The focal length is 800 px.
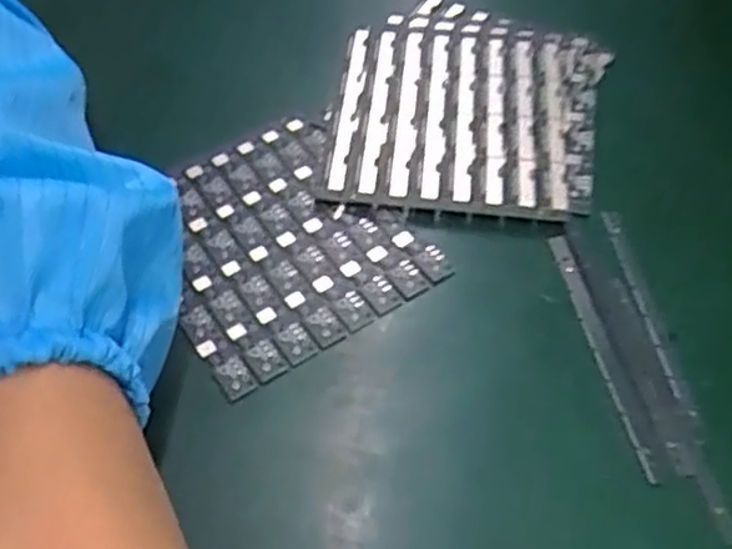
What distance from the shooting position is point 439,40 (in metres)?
0.36

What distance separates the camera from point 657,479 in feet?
0.84

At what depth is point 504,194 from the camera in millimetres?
315

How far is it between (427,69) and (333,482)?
0.19m

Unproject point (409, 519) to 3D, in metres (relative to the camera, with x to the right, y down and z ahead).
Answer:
(0.013, 0.074, 0.245)

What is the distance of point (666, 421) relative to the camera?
267 millimetres

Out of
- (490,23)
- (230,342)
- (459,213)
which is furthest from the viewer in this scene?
(490,23)

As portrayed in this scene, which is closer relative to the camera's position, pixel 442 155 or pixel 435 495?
pixel 435 495

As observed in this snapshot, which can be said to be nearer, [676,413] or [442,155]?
[676,413]

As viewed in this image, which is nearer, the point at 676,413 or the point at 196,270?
the point at 676,413

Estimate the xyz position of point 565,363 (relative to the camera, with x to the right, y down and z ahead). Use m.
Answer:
(0.066, 0.030, 0.278)

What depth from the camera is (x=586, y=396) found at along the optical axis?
271 millimetres

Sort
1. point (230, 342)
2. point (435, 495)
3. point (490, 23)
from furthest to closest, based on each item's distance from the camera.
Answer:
point (490, 23)
point (230, 342)
point (435, 495)

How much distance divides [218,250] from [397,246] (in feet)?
0.22

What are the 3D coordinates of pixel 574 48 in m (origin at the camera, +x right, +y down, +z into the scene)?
(0.092, -0.101, 0.365)

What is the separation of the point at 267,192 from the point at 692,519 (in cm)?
18.6

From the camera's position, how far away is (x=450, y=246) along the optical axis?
0.31m

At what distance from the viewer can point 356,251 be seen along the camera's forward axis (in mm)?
303

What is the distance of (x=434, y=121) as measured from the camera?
13.41 inches

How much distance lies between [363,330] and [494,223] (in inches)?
2.73

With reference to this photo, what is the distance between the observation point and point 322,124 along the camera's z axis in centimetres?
34.1

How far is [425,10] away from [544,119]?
9.2 centimetres

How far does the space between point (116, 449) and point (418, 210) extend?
16.3 centimetres
